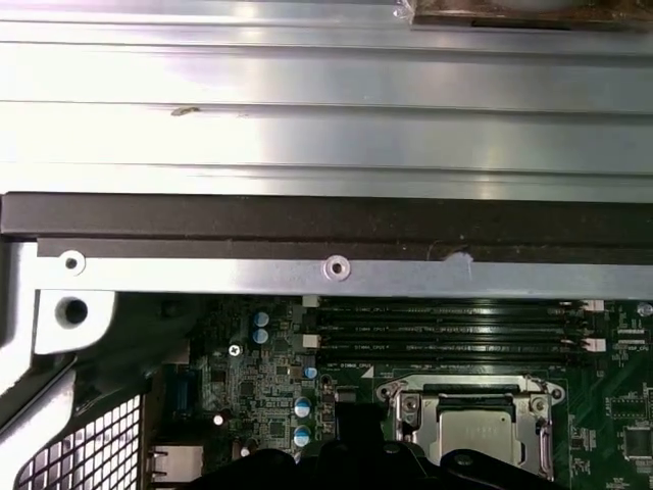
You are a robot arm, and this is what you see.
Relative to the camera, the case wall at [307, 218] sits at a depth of 3.0 in.
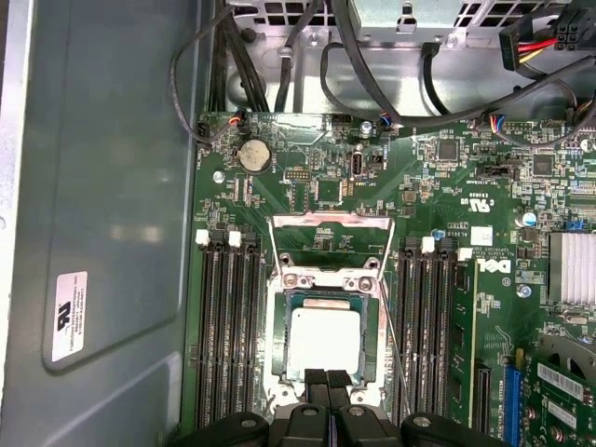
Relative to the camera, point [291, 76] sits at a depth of 10.1 in.
